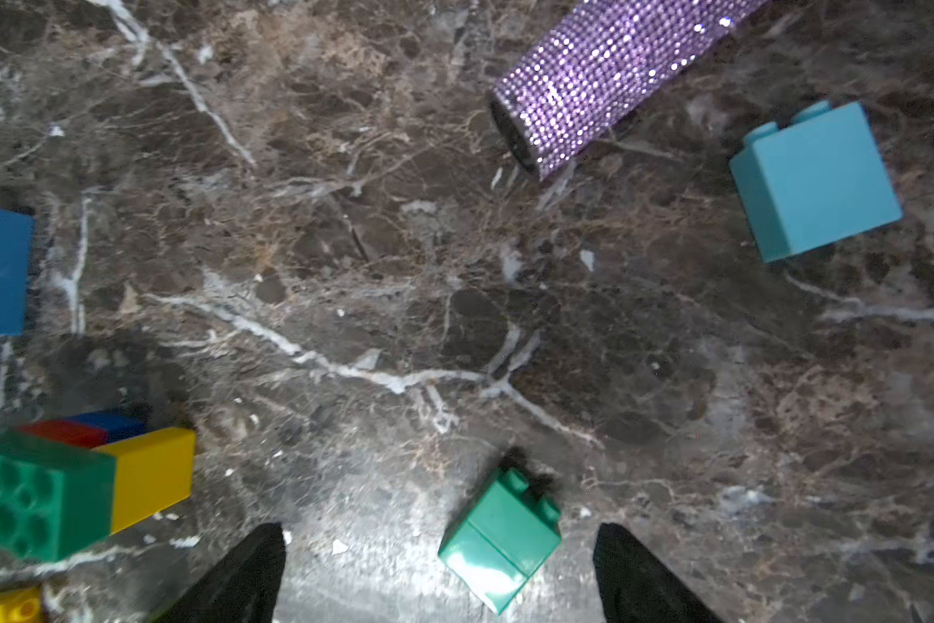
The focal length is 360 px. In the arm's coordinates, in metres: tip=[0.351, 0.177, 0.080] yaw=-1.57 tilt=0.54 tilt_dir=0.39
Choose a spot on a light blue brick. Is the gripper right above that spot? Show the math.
Light blue brick: pixel (814, 179)
Where the gripper would land: (471, 461)
Gap right in the picture ≈ 0.117 m
Gap up in the picture ≈ 0.100 m
Picture right, in the arm's axes = (cos(yaw), sin(yaw)) = (cos(-1.57), sin(-1.57)) = (0.001, -1.000)
Picture up, in the arm's axes = (-sin(yaw), cos(yaw)) = (1.000, 0.001)
Move = gap right × picture right + gap up × picture up = 0.117 × (0.001, -1.000) + 0.100 × (1.000, 0.001) = (0.100, -0.117) m
New position = tip + move = (0.351, 0.177) + (0.100, -0.117) = (0.451, 0.060) m
Length of the move = √(0.100² + (-0.117)²) = 0.154 m
Lined up (within 0.02 m)? 0.154 ≥ 0.02, so no
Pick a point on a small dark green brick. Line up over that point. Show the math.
Small dark green brick: pixel (500, 538)
Where the gripper would land: (471, 461)
Gap right in the picture ≈ 0.013 m
Gap up in the picture ≈ -0.023 m
Picture right, in the arm's axes = (cos(yaw), sin(yaw)) = (cos(-1.57), sin(-1.57)) = (0.001, -1.000)
Picture up, in the arm's axes = (-sin(yaw), cos(yaw)) = (1.000, 0.001)
Move = gap right × picture right + gap up × picture up = 0.013 × (0.001, -1.000) + (-0.023) × (1.000, 0.001) = (-0.023, -0.013) m
New position = tip + move = (0.351, 0.177) + (-0.023, -0.013) = (0.328, 0.164) m
Length of the move = √((-0.023)² + (-0.013)²) = 0.026 m
Already lined up (within 0.02 m)? 0.026 ≥ 0.02, so no
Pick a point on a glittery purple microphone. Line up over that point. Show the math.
Glittery purple microphone: pixel (611, 72)
Where the gripper would land: (471, 461)
Gap right in the picture ≈ 0.049 m
Gap up in the picture ≈ 0.129 m
Picture right, in the arm's axes = (cos(yaw), sin(yaw)) = (cos(-1.57), sin(-1.57)) = (0.001, -1.000)
Picture up, in the arm's axes = (-sin(yaw), cos(yaw)) = (1.000, 0.001)
Move = gap right × picture right + gap up × picture up = 0.049 × (0.001, -1.000) + 0.129 × (1.000, 0.001) = (0.129, -0.049) m
New position = tip + move = (0.351, 0.177) + (0.129, -0.049) = (0.480, 0.128) m
Length of the move = √(0.129² + (-0.049)²) = 0.138 m
Already lined up (within 0.02 m)? 0.138 ≥ 0.02, so no
